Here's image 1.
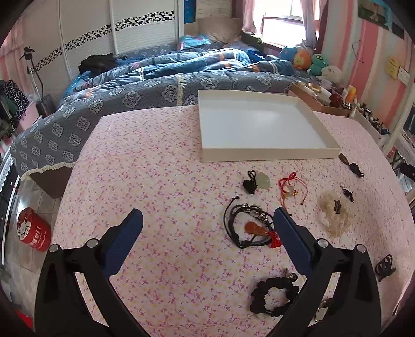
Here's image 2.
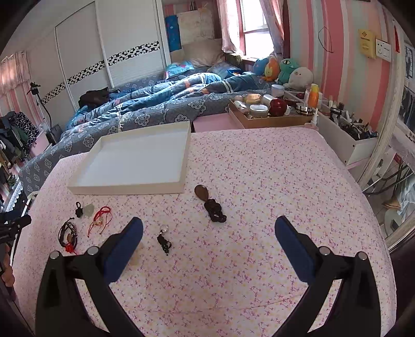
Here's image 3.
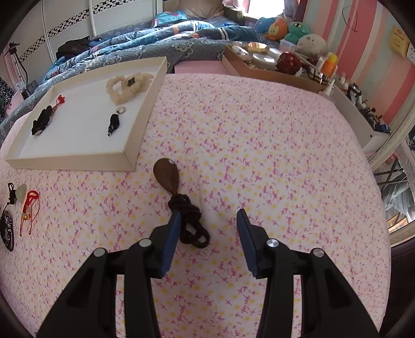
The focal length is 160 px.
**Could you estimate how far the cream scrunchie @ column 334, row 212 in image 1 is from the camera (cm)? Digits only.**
20.5

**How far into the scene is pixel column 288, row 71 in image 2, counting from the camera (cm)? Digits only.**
82.5

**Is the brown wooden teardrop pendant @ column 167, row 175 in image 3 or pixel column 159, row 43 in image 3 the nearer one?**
brown wooden teardrop pendant @ column 167, row 175 in image 3

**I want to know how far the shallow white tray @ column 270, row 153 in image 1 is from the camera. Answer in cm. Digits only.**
27.3

